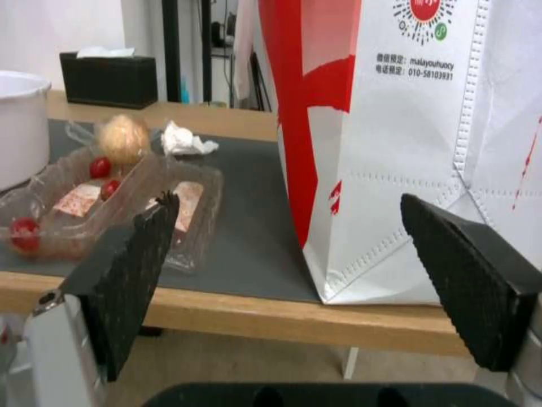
The camera sees the spot at (392,196) at a depth of 22 centimetres.
In the comparison between the spot at (176,367) and the spot at (317,36), the closer to the camera is the spot at (317,36).
Measured from the camera, the spot at (523,53) is 20 centimetres away.
From the look of it, the spot at (234,283) is 27 centimetres from the camera.
The distance from the spot at (180,249) to the spot at (317,36) is 20 centimetres.
